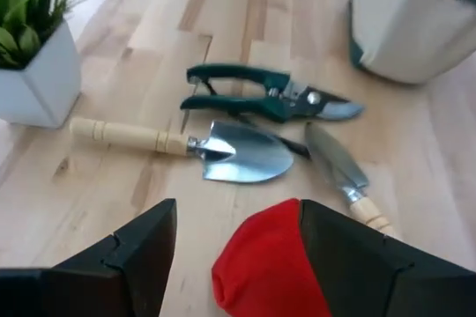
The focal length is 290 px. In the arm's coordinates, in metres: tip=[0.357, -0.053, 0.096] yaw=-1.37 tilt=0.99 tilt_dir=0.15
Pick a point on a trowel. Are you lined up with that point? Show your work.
Trowel: at (219, 151)
Going straight down, the gripper lands at: (222, 265)
Offset right in the picture ≈ 0.001 m
Offset up in the picture ≈ 0.094 m
Picture right, in the arm's axes = (cos(yaw), sin(yaw)) = (cos(-1.37), sin(-1.37)) = (0.199, -0.980)
Picture up, in the arm's axes = (-sin(yaw), cos(yaw)) = (0.980, 0.199)
Move = offset right × picture right + offset up × picture up = 0.001 × (0.199, -0.980) + 0.094 × (0.980, 0.199) = (0.092, 0.018) m
New position = tip + move = (0.357, -0.053) + (0.092, 0.018) = (0.449, -0.035) m
Length of the move = √(0.092² + 0.018²) = 0.094 m
Lined up (within 0.02 m)? 0.094 ≥ 0.02, so no
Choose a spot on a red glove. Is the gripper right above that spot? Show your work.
Red glove: at (271, 263)
Going straight down, the gripper lands at: (222, 265)
Offset right in the picture ≈ 0.025 m
Offset up in the picture ≈ -0.002 m
Picture right, in the arm's axes = (cos(yaw), sin(yaw)) = (cos(-1.37), sin(-1.37)) = (0.199, -0.980)
Picture up, in the arm's axes = (-sin(yaw), cos(yaw)) = (0.980, 0.199)
Move = offset right × picture right + offset up × picture up = 0.025 × (0.199, -0.980) + (-0.002) × (0.980, 0.199) = (0.003, -0.025) m
New position = tip + move = (0.357, -0.053) + (0.003, -0.025) = (0.360, -0.078) m
Length of the move = √(0.003² + (-0.025)²) = 0.025 m
Lined up (within 0.02 m)? 0.025 ≥ 0.02, so no
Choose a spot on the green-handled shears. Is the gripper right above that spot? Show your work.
Green-handled shears: at (275, 108)
Going straight down, the gripper lands at: (222, 265)
Offset right in the picture ≈ 0.049 m
Offset up in the picture ≈ 0.136 m
Picture right, in the arm's axes = (cos(yaw), sin(yaw)) = (cos(-1.37), sin(-1.37)) = (0.199, -0.980)
Picture up, in the arm's axes = (-sin(yaw), cos(yaw)) = (0.980, 0.199)
Move = offset right × picture right + offset up × picture up = 0.049 × (0.199, -0.980) + 0.136 × (0.980, 0.199) = (0.143, -0.021) m
New position = tip + move = (0.357, -0.053) + (0.143, -0.021) = (0.500, -0.074) m
Length of the move = √(0.143² + (-0.021)²) = 0.145 m
Lined up (within 0.02 m)? 0.145 ≥ 0.02, so no
